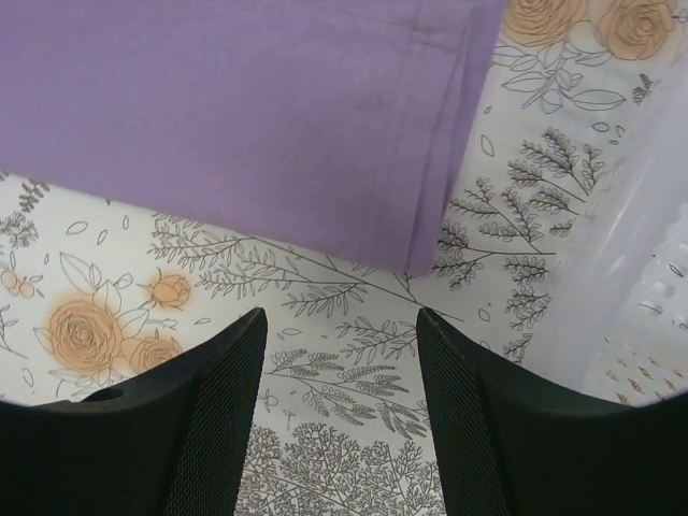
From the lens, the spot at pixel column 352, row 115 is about 185 mm away.
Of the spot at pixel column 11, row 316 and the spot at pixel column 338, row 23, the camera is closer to the spot at pixel column 338, row 23.
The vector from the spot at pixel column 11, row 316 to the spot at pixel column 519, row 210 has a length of 261 mm.
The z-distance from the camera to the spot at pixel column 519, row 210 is 186 mm.
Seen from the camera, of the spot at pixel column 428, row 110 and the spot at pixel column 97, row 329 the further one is the spot at pixel column 97, row 329.
